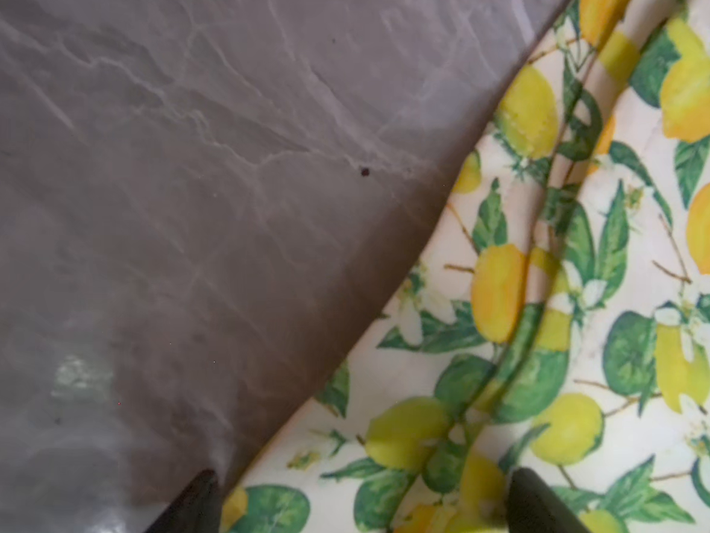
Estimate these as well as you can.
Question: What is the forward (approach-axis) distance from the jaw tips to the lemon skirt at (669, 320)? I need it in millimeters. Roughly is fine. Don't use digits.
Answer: Twenty-six millimetres.

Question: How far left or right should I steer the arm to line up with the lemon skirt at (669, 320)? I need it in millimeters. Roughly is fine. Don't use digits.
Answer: Eighty millimetres right.

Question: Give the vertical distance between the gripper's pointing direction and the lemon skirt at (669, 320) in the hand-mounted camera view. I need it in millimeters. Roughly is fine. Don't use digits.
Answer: Twenty-seven millimetres up.

